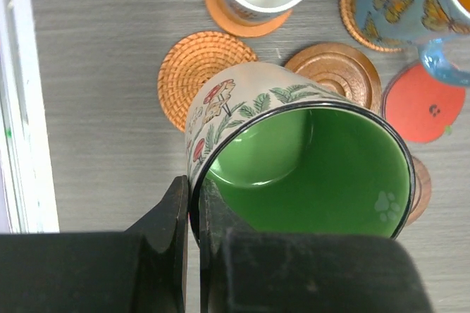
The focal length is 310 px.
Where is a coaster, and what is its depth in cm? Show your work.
Pixel: (209, 51)
Endpoints: (161, 105), (232, 36)
Size in the image = sqrt((232 - 161)^2 + (105 - 36)^2) = 99 px
True size: about 9.8 cm
Distance from the camera = focal length * true size / size in the image = 310 * 9.8 / 99 = 30.7 cm
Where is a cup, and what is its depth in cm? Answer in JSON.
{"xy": [304, 159], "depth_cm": 19.9}
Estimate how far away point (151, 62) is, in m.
0.31
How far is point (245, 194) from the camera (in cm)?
20.4
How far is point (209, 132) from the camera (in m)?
0.14
